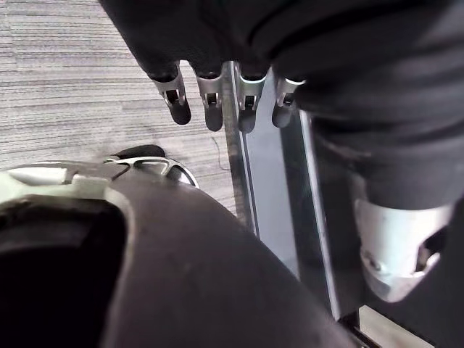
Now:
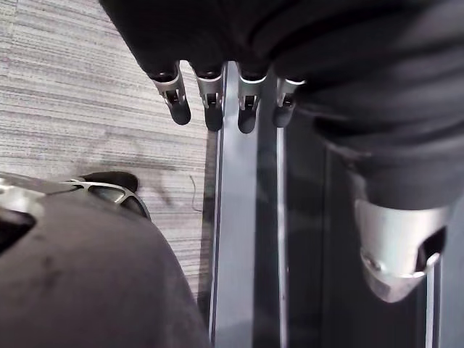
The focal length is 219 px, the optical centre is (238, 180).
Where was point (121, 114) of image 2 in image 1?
[132, 87]
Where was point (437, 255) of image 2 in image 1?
on the gripper
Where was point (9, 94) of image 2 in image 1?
[25, 88]
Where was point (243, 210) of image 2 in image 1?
[271, 159]
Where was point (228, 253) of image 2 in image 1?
[263, 202]
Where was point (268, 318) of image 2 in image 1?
[311, 255]
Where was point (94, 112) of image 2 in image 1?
[107, 89]
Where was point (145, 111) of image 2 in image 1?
hidden
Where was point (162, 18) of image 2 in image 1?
on the gripper
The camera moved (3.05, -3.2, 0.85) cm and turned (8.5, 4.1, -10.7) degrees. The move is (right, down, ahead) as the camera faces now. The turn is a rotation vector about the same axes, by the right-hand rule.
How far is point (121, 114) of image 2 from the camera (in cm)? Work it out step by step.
In image 1: (132, 87)
Lens distortion: small
Without the rotation = (132, 87) rotated by (-8.5, -4.1, 10.7) degrees = (135, 102)
Disparity in x = 135 - 121 = 14 px
Pixels from centre = 135 - 238 = -103 px
Depth = (focal length · move right - pixels from centre · move ahead) / disparity = (219 · 3.05 - (-103) · 0.85) / 14 = (667.95 - (-87.55)) / 14 = 755.5 / 14 = 54.0 cm
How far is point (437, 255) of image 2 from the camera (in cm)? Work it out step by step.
In image 1: it moves with the camera, so can't triangulate
Depth by eye ≈ 8.3 cm
